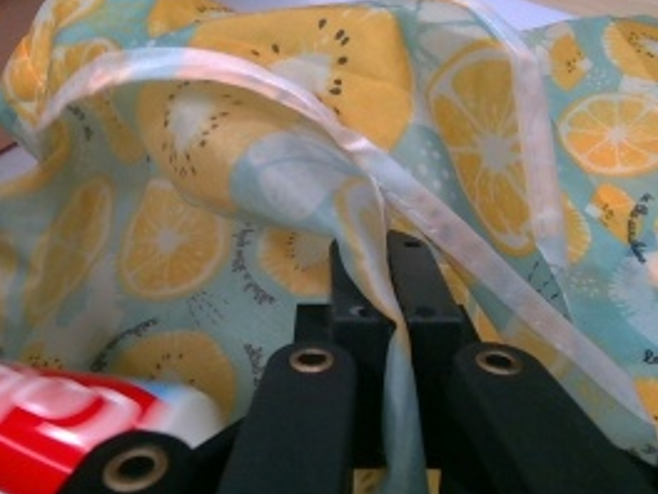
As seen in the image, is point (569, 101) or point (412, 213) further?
point (569, 101)

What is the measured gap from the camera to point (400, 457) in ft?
0.256

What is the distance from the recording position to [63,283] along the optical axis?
20.7cm

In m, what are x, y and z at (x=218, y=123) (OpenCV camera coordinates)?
(-0.022, -0.025, 0.107)

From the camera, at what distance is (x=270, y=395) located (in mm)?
64

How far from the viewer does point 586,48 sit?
0.272 metres

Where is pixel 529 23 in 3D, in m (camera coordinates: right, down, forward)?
(0.122, -0.136, 0.327)

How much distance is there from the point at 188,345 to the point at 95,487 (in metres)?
0.148

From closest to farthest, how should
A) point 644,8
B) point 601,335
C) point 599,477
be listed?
point 599,477 → point 601,335 → point 644,8

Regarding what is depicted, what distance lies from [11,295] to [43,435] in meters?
0.120

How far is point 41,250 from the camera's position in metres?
0.207

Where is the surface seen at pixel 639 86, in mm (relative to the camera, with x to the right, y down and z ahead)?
(148, -77, 258)

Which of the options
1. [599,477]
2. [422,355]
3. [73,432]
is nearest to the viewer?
[599,477]

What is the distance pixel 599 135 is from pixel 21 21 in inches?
10.44

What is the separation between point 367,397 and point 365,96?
91 mm

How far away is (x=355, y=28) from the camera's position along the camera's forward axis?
0.147 m

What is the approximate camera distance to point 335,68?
0.147 meters

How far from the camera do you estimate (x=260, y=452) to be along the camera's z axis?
0.056 meters

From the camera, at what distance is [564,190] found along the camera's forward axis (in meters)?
0.232

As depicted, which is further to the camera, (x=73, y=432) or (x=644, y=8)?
(x=644, y=8)

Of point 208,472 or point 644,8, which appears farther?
point 644,8

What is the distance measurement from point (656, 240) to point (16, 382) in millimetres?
220

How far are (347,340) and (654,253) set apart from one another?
0.179 meters
